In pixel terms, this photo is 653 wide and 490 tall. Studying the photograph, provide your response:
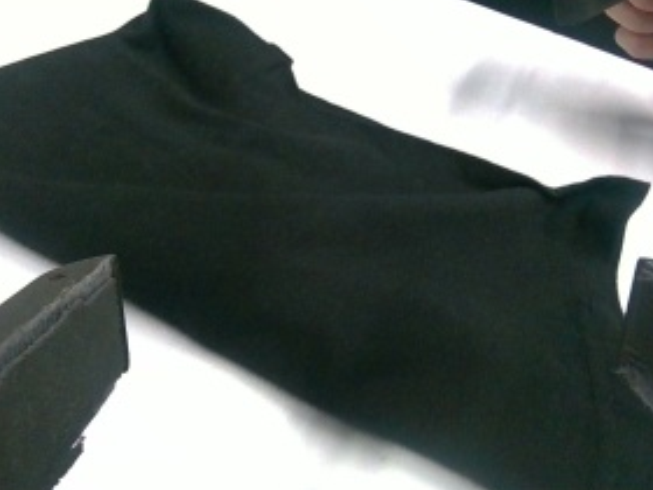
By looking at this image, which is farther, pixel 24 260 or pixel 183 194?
pixel 183 194

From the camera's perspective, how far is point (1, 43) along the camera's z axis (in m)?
0.292

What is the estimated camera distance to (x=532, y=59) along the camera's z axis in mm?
391

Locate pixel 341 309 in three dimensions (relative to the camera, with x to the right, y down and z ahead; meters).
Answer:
(0.006, 0.027, 0.212)

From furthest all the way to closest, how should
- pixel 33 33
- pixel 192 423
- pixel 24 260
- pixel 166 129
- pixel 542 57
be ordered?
1. pixel 542 57
2. pixel 33 33
3. pixel 166 129
4. pixel 24 260
5. pixel 192 423

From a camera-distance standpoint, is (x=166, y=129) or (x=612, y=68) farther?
(x=612, y=68)

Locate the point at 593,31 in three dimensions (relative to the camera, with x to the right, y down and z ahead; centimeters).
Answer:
(23.2, -18.5, 43.5)

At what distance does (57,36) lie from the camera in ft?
1.005

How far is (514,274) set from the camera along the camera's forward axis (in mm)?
241

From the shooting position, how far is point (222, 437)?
0.175 m

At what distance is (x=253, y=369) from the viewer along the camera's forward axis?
191 millimetres

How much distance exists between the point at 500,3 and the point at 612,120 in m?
0.166

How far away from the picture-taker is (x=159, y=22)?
29.1 cm

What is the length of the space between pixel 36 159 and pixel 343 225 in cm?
14.6

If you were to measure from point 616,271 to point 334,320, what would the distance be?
15.1 centimetres

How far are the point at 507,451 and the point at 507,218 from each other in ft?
0.406

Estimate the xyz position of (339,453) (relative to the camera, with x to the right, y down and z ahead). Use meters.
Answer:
(0.004, 0.073, 0.178)

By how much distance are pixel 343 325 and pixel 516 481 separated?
84mm

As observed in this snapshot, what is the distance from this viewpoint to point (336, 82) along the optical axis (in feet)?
1.073

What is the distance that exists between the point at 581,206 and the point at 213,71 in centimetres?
21.3

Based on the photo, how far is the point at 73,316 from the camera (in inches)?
2.73

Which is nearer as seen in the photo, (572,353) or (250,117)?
(572,353)

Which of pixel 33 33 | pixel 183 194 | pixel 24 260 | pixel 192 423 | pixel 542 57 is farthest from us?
pixel 542 57
